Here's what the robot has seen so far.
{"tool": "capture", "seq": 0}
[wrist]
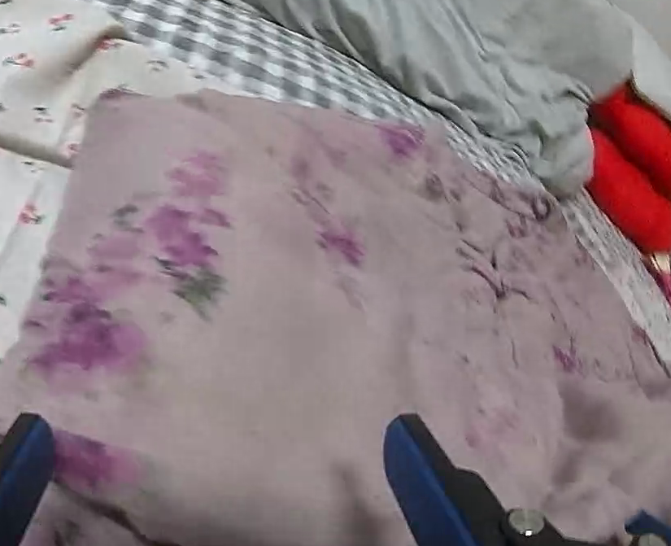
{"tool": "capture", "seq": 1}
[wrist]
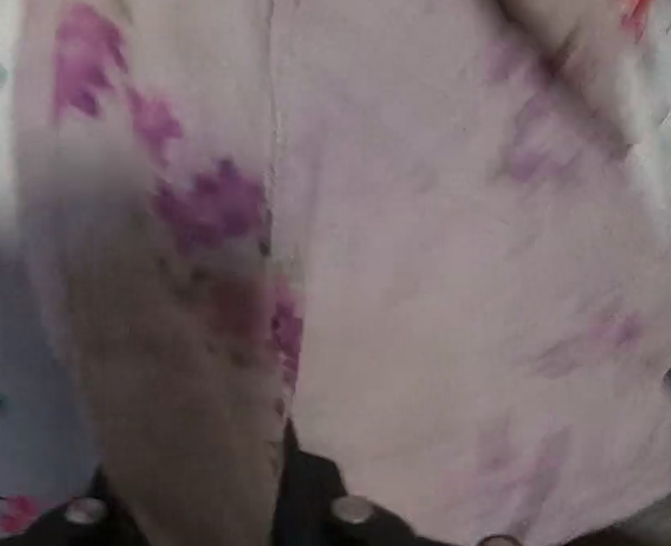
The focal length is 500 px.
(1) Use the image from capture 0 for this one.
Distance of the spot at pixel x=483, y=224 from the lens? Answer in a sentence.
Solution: The z-distance from the camera to the spot at pixel x=483, y=224 is 0.407 m.
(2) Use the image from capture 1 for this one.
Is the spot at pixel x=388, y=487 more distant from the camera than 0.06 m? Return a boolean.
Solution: true
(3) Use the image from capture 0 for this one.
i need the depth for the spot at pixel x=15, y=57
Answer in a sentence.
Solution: Judging by eye, the spot at pixel x=15, y=57 is 0.226 m from the camera.
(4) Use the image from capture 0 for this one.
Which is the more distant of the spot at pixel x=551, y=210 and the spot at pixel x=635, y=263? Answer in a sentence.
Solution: Of the two, the spot at pixel x=551, y=210 and the spot at pixel x=635, y=263, the farther is the spot at pixel x=635, y=263.
